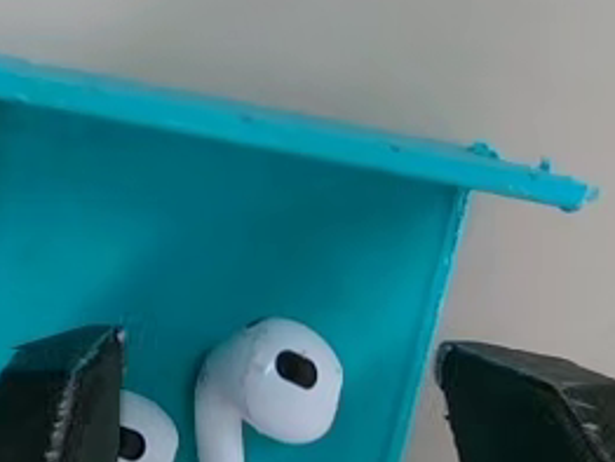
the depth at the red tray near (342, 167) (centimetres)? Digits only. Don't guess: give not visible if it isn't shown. not visible
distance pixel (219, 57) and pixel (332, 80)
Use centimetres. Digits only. 1.4
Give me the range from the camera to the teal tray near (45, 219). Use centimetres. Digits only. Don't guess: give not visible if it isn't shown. 11.0
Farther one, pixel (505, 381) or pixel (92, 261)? pixel (92, 261)
